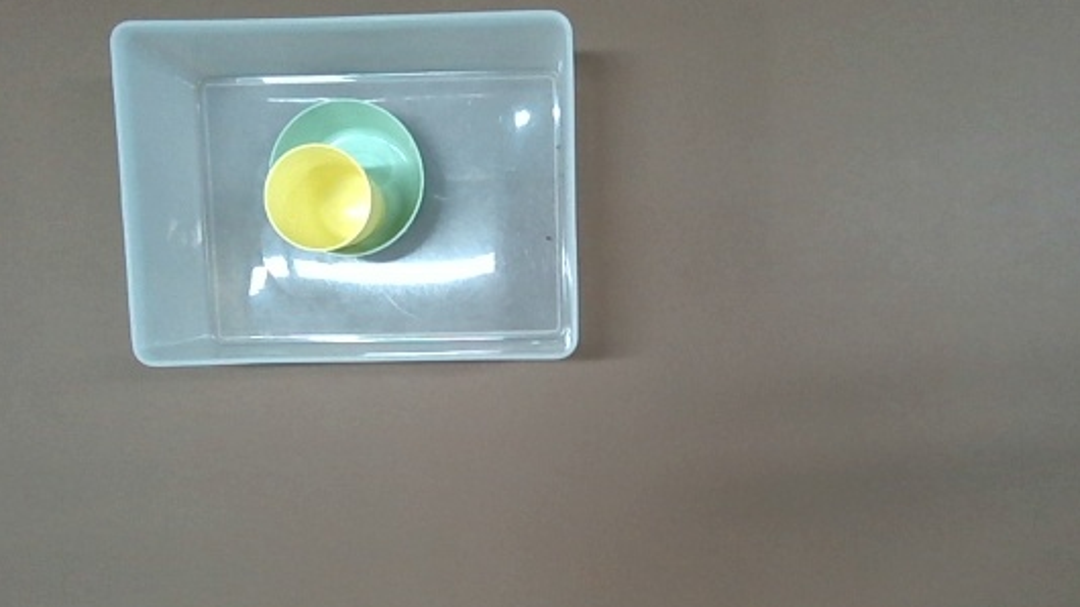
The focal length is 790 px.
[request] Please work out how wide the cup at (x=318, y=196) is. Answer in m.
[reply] 0.076
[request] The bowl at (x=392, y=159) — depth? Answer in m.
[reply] 0.646
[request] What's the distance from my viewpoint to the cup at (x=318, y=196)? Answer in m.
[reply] 0.573
